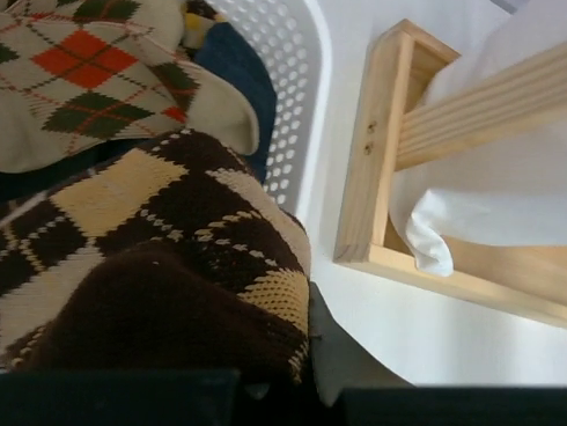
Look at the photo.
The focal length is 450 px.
Along the camera's viewing axis, the spot at (x=473, y=220) is 34.8 cm out.
Measured from the camera, the spot at (x=42, y=38) is 26.3 cm away.
Checking the spot at (x=374, y=8) against the spot at (x=309, y=88), the farther from the camera turns out to be the spot at (x=374, y=8).
Seen from the camera, the spot at (x=522, y=286) lies at a depth of 54.0 cm.
